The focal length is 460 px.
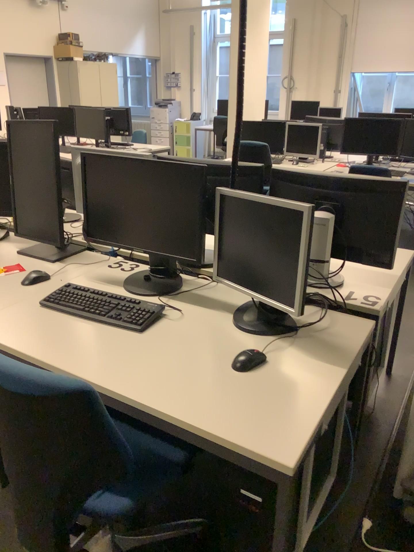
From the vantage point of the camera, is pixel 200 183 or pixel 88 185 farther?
pixel 88 185

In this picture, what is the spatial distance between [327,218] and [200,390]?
62 centimetres

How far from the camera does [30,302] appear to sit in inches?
68.8

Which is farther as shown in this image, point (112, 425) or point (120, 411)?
point (120, 411)

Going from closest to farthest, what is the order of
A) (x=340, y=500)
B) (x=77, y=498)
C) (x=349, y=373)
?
1. (x=77, y=498)
2. (x=349, y=373)
3. (x=340, y=500)

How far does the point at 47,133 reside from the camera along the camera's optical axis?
6.67 ft

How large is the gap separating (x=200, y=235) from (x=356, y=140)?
3.51m

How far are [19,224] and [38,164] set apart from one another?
1.26ft

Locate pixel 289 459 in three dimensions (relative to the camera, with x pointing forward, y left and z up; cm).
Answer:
(102, -19, -42)

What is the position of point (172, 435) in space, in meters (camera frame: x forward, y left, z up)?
(1.36, 0.10, -0.49)

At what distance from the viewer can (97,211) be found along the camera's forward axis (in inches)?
73.2

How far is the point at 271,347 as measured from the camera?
4.79 feet

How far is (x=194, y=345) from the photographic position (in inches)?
57.2

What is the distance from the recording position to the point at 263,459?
104cm

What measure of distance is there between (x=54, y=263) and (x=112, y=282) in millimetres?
390

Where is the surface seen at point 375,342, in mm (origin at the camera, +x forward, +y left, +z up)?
(1754, -648, -279)

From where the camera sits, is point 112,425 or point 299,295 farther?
point 299,295

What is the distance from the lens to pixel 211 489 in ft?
6.01

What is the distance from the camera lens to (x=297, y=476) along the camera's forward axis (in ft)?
3.55

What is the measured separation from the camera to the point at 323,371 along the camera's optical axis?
1.34 metres

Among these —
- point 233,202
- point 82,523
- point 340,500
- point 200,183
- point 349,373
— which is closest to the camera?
point 82,523

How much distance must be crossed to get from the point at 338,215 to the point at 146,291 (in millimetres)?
837

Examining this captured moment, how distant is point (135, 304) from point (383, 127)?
3.76m
